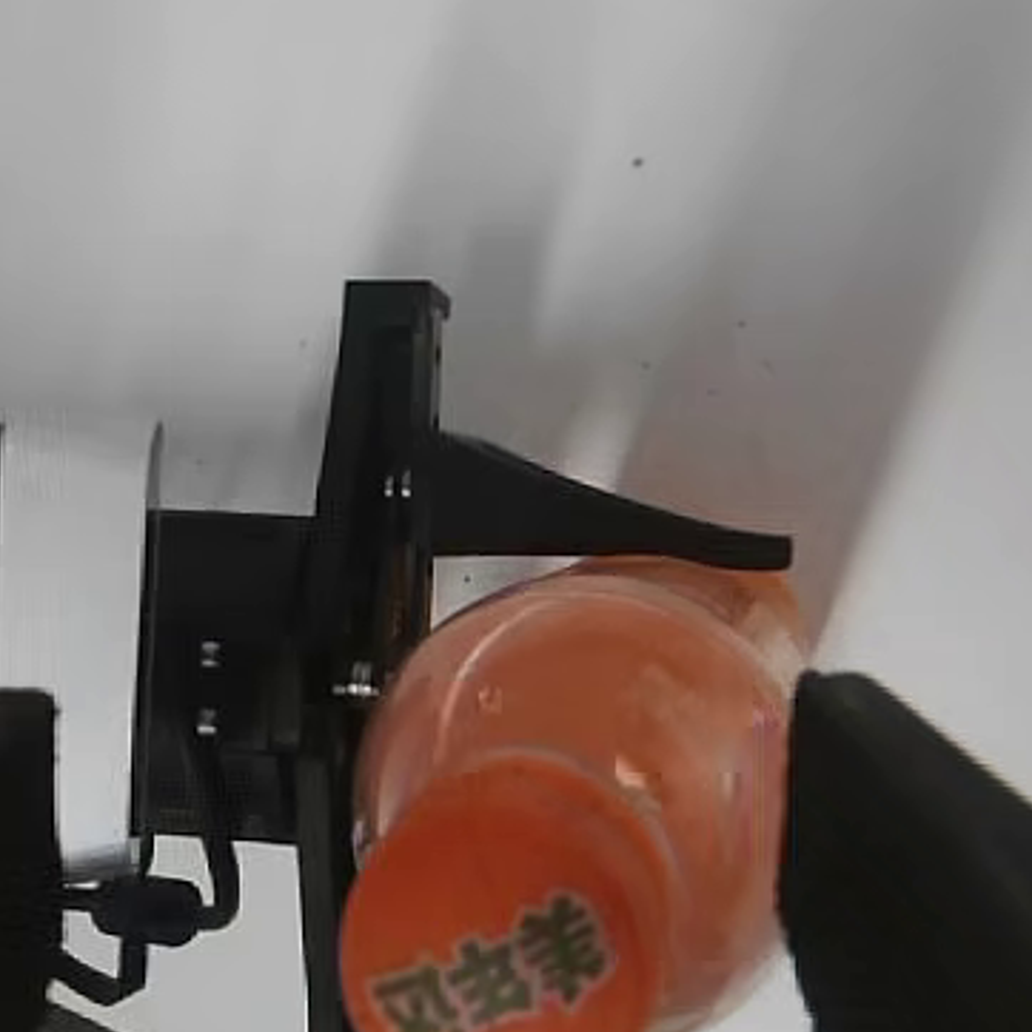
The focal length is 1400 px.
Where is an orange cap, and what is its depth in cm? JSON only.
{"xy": [500, 950], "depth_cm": 12.6}
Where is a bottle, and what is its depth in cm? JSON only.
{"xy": [577, 751], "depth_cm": 14.9}
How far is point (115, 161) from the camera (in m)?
0.399
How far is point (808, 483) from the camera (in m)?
0.343
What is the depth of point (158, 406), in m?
0.400
